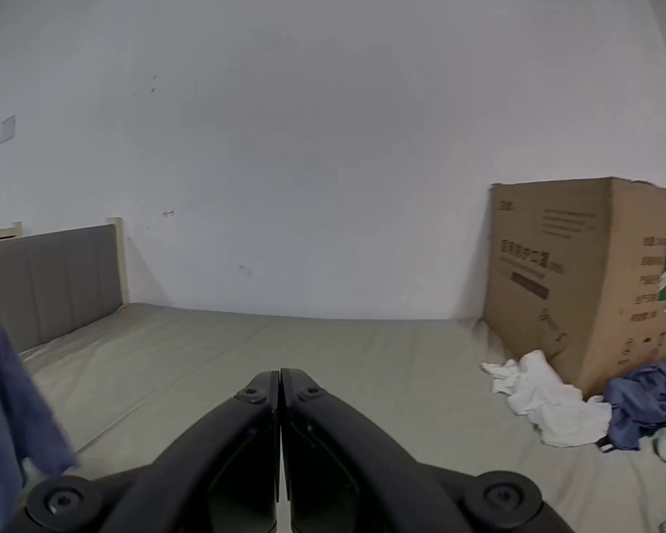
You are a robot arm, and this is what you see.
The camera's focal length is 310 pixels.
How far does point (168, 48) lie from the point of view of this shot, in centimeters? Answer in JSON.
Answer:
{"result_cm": 96.2}
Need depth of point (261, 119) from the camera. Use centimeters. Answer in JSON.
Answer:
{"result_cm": 102.1}
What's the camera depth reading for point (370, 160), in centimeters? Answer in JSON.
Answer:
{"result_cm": 103.4}
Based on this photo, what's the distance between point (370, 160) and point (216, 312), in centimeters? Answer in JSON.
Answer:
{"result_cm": 81.2}
